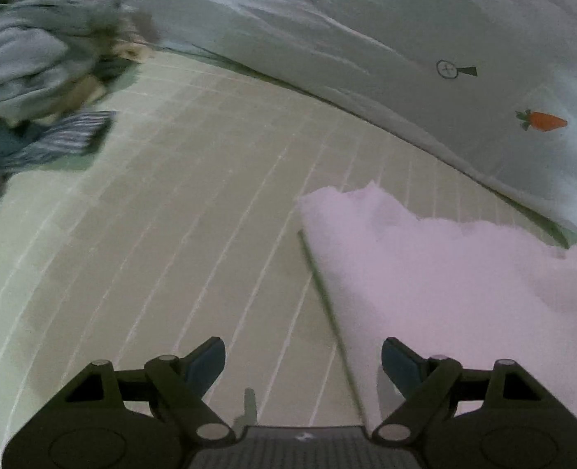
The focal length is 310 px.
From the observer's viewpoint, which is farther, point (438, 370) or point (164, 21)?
point (164, 21)

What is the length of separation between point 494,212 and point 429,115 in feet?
0.546

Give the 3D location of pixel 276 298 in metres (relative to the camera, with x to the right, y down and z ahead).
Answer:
(-0.010, 0.051, 0.240)

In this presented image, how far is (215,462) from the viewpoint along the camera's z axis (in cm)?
4.5

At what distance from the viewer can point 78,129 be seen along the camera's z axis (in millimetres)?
281

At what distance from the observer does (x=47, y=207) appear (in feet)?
0.811

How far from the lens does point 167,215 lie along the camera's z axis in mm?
266

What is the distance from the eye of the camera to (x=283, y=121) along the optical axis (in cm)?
37.3

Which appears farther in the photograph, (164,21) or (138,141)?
(164,21)

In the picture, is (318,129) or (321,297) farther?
(318,129)

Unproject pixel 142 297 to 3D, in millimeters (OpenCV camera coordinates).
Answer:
(-117, 48, 220)

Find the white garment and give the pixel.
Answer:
(448,290)

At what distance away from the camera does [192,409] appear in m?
0.064

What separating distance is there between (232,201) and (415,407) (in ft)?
0.827

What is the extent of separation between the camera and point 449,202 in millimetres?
352

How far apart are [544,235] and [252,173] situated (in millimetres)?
464

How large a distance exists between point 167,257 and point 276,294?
0.320 feet

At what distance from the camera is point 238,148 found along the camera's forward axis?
33.1cm
